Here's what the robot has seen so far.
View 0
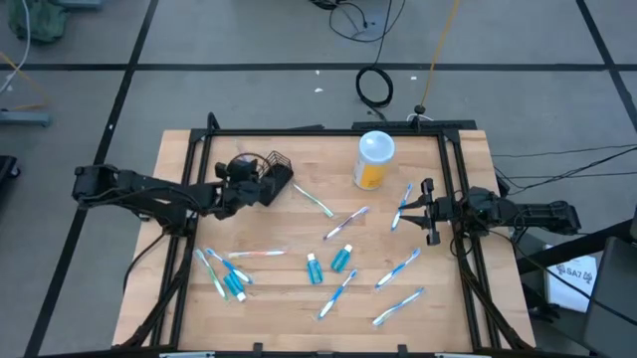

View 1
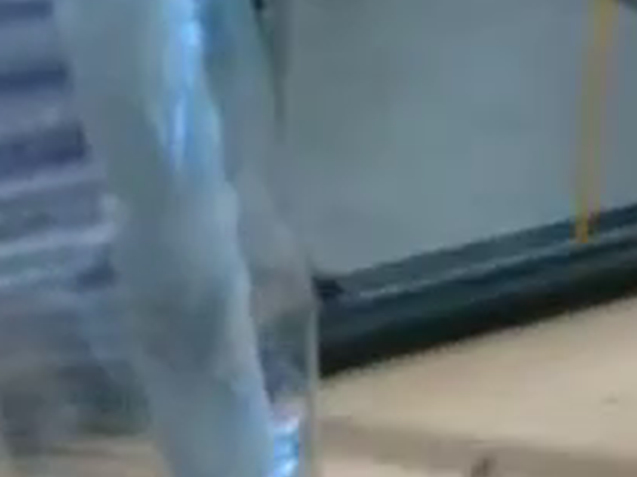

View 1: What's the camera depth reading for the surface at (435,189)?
90.4in.
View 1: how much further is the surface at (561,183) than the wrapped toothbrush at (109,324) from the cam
89.6in.
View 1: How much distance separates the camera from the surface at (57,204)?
2.6in.
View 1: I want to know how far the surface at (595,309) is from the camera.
16.4in.
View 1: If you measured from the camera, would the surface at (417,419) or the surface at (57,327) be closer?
The surface at (57,327).
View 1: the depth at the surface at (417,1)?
130.8in.
